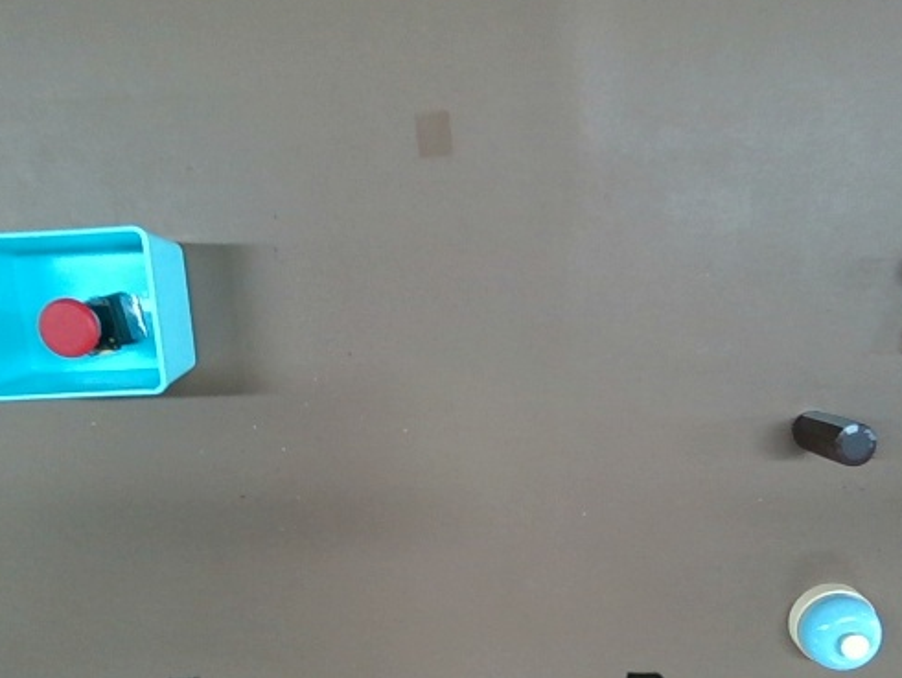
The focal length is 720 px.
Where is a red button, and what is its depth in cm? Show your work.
Pixel: (72, 330)
Opposite edges: (39, 327), (100, 327)
Size in the image = 100 − 39 = 61 px
Actual size ≈ 3.9 cm
Depth = focal length × actual size / size in the image = 720 × 3.9 / 61 = 46.0 cm
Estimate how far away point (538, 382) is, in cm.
53.1
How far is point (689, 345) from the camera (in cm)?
52.2
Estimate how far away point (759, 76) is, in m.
0.481
